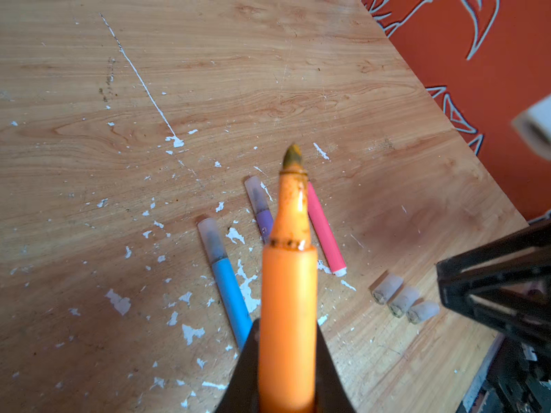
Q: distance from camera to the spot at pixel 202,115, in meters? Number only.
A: 0.256
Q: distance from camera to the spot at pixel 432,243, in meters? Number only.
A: 0.313
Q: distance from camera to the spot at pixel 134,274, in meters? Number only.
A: 0.179
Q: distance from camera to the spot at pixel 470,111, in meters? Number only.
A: 0.516
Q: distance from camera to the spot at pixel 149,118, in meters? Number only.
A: 0.232
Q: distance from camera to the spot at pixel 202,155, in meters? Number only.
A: 0.238
